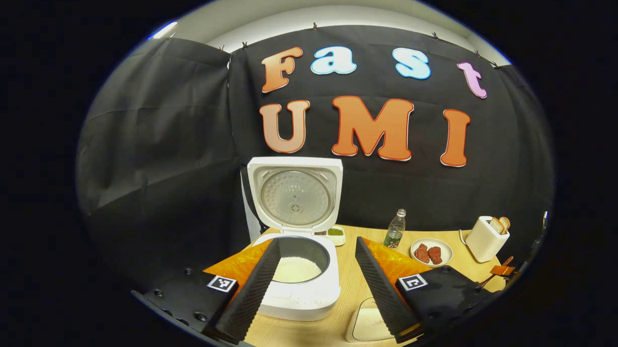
far object the white rice cooker at 300,274 vs point 370,107 = Point 370,107
estimated depth of point 441,172 = 20 inches
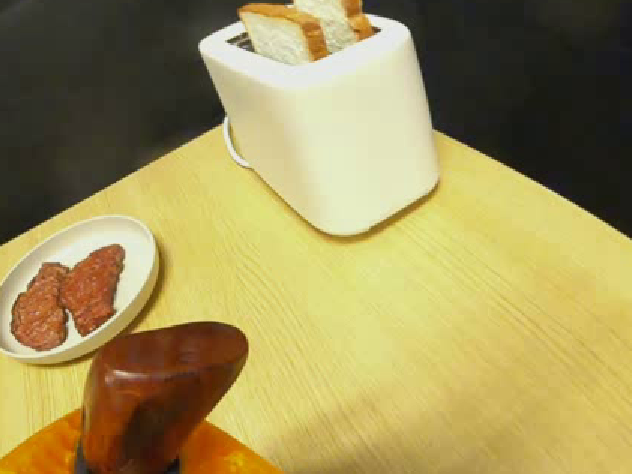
far object the wooden spoon at 153,393 vs point 267,323 = Point 267,323
estimated depth of point 221,209 = 20 inches
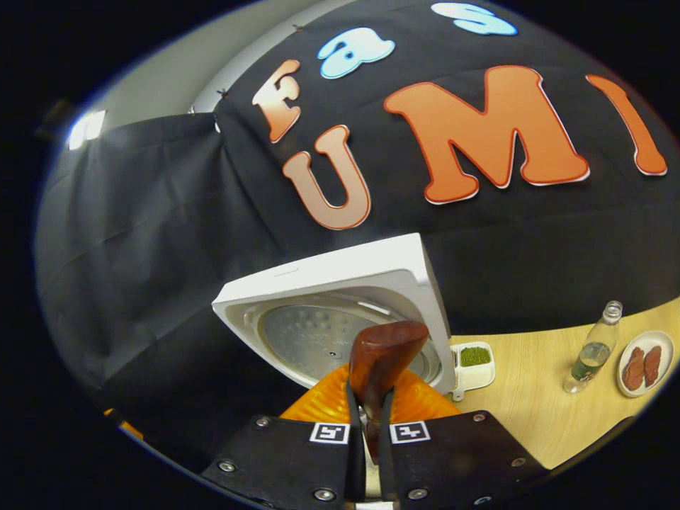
far object point 314,391 vs point 494,352 = Point 494,352
estimated depth of point 464,280 = 20 inches
